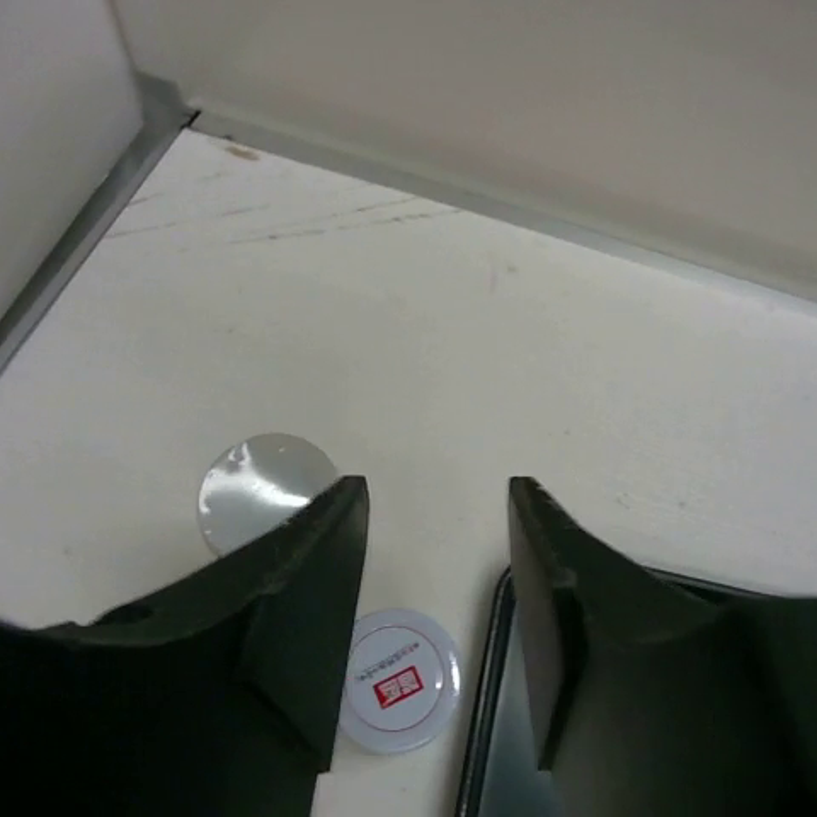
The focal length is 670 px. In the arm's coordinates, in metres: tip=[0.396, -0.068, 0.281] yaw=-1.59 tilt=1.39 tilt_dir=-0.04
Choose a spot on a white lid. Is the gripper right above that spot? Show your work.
White lid: at (404, 676)
Spot straight below the gripper: (394, 638)
Gap right in the picture ≈ 0.004 m
Gap up in the picture ≈ -0.016 m
Picture right, in the arm's axes = (cos(yaw), sin(yaw)) = (cos(-1.59), sin(-1.59)) = (-0.019, -1.000)
Picture up, in the arm's axes = (-sin(yaw), cos(yaw)) = (1.000, -0.019)
Move = gap right × picture right + gap up × picture up = 0.004 × (-0.019, -1.000) + (-0.016) × (1.000, -0.019) = (-0.016, -0.004) m
Goal = tip + move = (0.396, -0.068) + (-0.016, -0.004) = (0.380, -0.072) m
Distance to move = √((-0.016)² + (-0.004)²) = 0.016 m
Lined up (within 0.02 m)? 0.016 < 0.02, so yes
